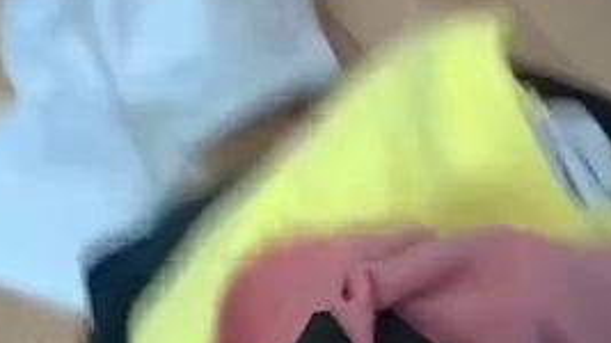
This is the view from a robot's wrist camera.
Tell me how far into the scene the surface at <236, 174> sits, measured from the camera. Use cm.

44.4 cm

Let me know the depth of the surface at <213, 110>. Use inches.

16.9 in

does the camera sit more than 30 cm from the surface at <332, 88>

Yep

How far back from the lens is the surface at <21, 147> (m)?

0.480 m

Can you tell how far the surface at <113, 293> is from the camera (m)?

0.378 m

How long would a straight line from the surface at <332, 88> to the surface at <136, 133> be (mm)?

123 mm

